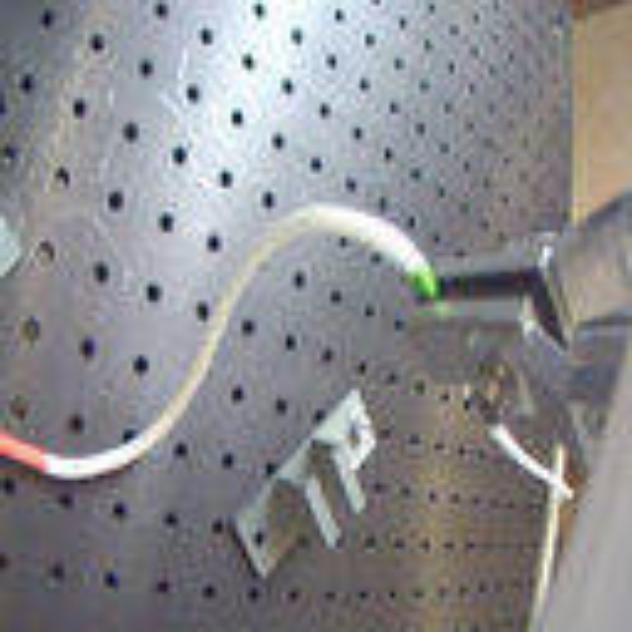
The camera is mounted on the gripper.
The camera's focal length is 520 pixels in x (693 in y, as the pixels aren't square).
(1) What distance separates the point seen at (313, 491) from the spot at (71, 506)? Answer in cm. Digits only.
Solution: 11
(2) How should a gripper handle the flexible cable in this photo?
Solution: Grip it gently and move it slowly, without bending it sharply or pulling it taut.
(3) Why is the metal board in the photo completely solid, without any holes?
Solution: The metal board isn't solid; it is covered with rows of small holes.
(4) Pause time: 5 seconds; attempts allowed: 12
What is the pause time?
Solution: The pause time is 5 seconds.
(5) I'd like to know the distance between the spot at (560, 37) and the spot at (7, 219). Answer in cm. Digits only.
Solution: 50
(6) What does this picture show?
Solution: A curved cable runs across a perforated metal board towards a gripper at the right, with a small metal bracket below it.
